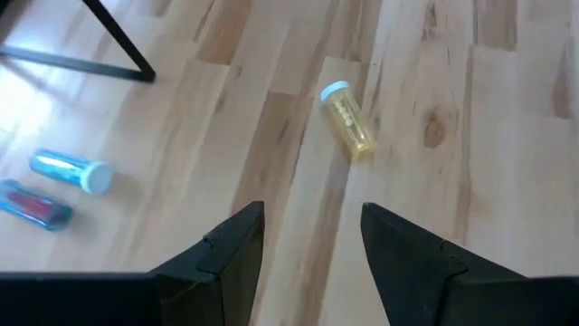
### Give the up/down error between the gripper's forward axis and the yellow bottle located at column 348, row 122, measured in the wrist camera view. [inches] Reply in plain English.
Relative to where the jaws point in the wrist view, the yellow bottle located at column 348, row 122 is 0.2 inches up.

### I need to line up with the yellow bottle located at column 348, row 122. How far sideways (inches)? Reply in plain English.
Relative to the jaws, the side-to-side position of the yellow bottle located at column 348, row 122 is 1.5 inches right.

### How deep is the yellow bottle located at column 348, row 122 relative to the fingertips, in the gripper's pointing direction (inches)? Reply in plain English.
Depth-wise, along the approach, the yellow bottle located at column 348, row 122 lies in front of the fingers by 5.9 inches.

